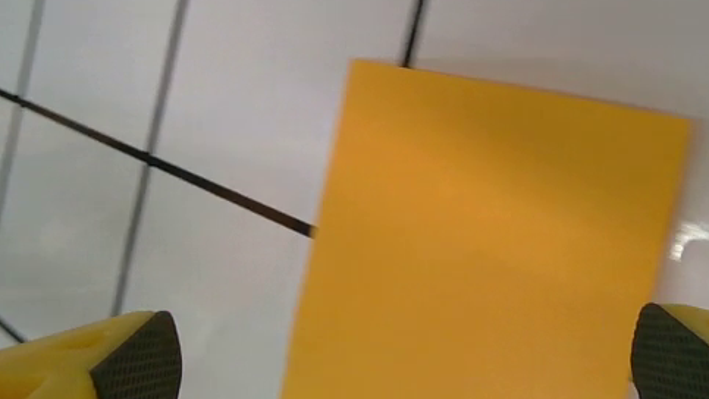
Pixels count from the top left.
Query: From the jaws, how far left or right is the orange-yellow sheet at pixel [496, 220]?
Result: Right 0.024 metres.
